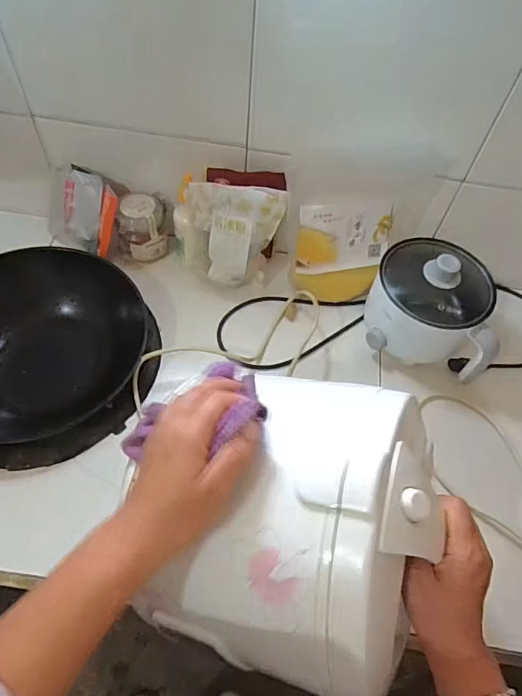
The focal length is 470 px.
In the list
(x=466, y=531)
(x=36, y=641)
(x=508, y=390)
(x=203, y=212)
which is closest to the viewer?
(x=36, y=641)

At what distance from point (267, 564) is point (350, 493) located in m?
0.08

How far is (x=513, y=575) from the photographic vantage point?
24.92 inches

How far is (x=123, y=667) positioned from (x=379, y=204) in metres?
1.22

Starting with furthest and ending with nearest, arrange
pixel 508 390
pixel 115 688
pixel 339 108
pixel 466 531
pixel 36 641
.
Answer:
pixel 115 688 > pixel 508 390 > pixel 339 108 > pixel 466 531 > pixel 36 641

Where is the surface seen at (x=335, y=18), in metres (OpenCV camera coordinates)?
(0.089, -0.394, 0.562)

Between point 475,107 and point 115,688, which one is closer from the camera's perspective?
point 475,107

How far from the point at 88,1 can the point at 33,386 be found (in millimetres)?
534

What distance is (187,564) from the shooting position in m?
0.37

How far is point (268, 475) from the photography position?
1.175ft

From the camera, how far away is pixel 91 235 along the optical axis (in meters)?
0.80

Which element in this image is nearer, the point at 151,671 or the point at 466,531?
the point at 466,531

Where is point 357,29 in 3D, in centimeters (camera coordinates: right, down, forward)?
(11.7, -38.6, 56.8)

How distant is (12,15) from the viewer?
598mm

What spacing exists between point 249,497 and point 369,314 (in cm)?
48.9

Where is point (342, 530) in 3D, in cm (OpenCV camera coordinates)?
(5.6, 12.5, 32.1)

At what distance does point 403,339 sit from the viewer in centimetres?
72.7

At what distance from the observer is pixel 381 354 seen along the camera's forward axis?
2.525 ft

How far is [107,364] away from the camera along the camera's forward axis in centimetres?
73.1

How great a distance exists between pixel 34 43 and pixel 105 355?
1.424 feet

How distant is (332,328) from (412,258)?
174 millimetres

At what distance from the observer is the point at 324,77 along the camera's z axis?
0.60m
